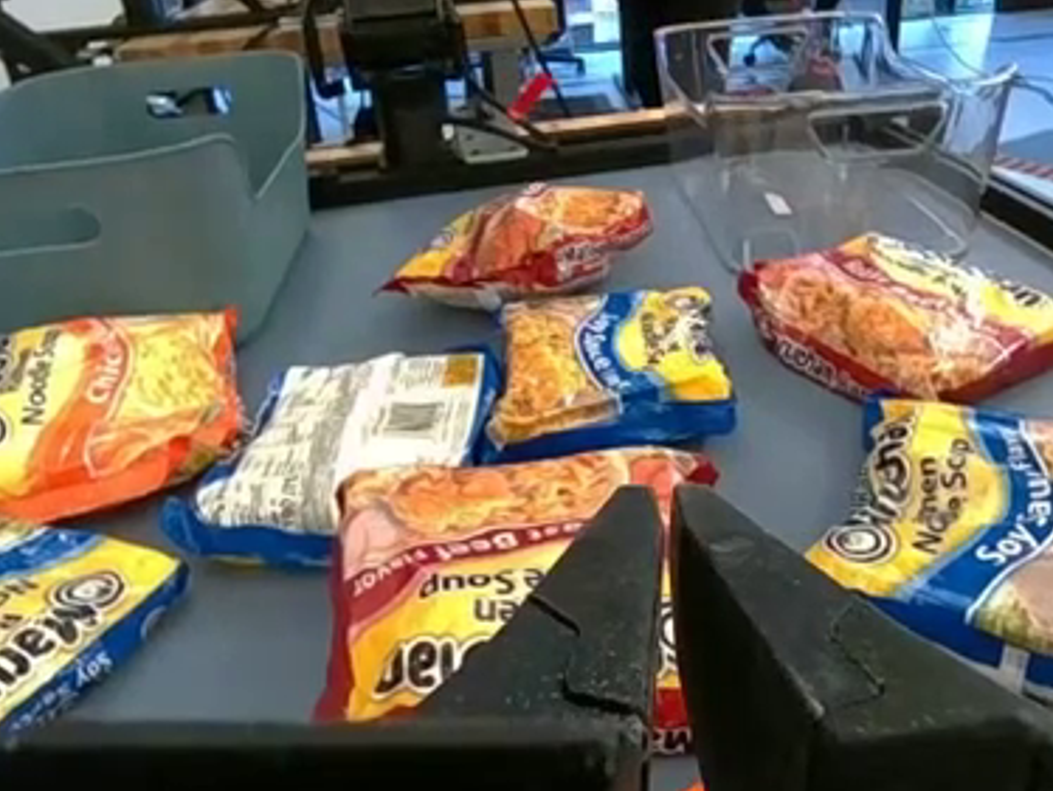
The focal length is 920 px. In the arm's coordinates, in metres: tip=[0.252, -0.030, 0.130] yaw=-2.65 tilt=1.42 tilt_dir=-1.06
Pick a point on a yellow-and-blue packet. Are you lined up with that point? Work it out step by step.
Yellow-and-blue packet: pixel (612, 367)
Spot straight below the gripper: below the image
Gap right in the image ≈ -0.012 m
Gap up in the image ≈ 0.238 m
Image right, in the arm's axes = (cos(yaw), sin(yaw)) = (cos(-2.65), sin(-2.65)) = (-0.882, -0.472)
Image up, in the arm's axes = (-sin(yaw), cos(yaw)) = (0.472, -0.882)
Move = gap right × image right + gap up × image up = -0.012 × (-0.882, -0.472) + 0.238 × (0.472, -0.882) = (0.123, -0.204) m
Goal = tip + move = (0.252, -0.030) + (0.123, -0.204) = (0.375, -0.234) m
Distance to move = √(0.123² + (-0.204)²) = 0.238 m
Lined up (within 0.02 m)? 0.238 ≥ 0.02, so no
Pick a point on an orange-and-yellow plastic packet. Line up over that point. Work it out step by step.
Orange-and-yellow plastic packet: pixel (105, 398)
Spot straight below the gripper: below the image
Gap right in the image ≈ -0.218 m
Gap up in the image ≈ 0.231 m
Image right, in the arm's axes = (cos(yaw), sin(yaw)) = (cos(-2.65), sin(-2.65)) = (-0.882, -0.472)
Image up, in the arm's axes = (-sin(yaw), cos(yaw)) = (0.472, -0.882)
Move = gap right × image right + gap up × image up = -0.218 × (-0.882, -0.472) + 0.231 × (0.472, -0.882) = (0.301, -0.101) m
Goal = tip + move = (0.252, -0.030) + (0.301, -0.101) = (0.553, -0.131) m
Distance to move = √(0.301² + (-0.101)²) = 0.317 m
Lined up before moving (within 0.02 m)? 0.317 ≥ 0.02, so no
